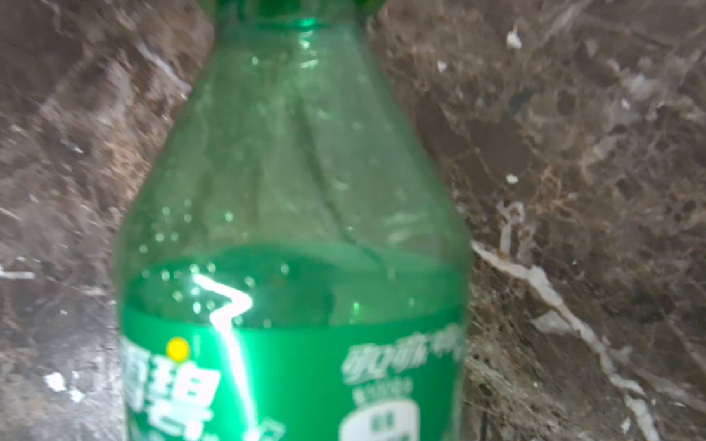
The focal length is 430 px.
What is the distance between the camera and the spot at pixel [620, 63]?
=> 190 millimetres
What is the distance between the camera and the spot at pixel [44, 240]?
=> 192 millimetres
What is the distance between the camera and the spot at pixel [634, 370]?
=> 174 millimetres
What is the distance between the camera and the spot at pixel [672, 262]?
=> 179 millimetres
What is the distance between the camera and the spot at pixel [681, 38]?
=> 190 millimetres
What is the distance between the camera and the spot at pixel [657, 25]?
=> 191 millimetres
